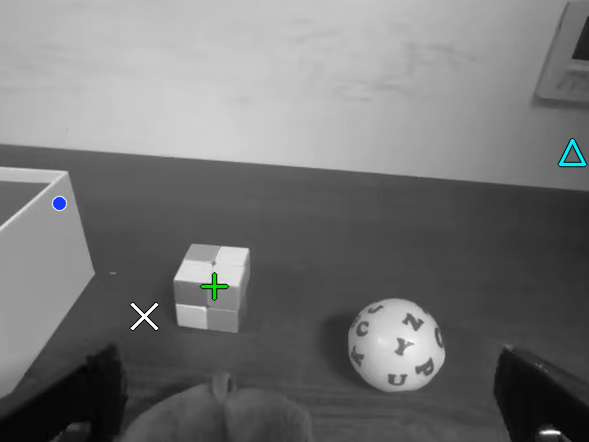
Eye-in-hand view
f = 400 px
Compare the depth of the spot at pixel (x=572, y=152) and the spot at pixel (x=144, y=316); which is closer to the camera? The spot at pixel (x=144, y=316).
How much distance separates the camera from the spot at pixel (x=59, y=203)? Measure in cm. 31.4 cm.
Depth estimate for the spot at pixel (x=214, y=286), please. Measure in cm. 30.0 cm.
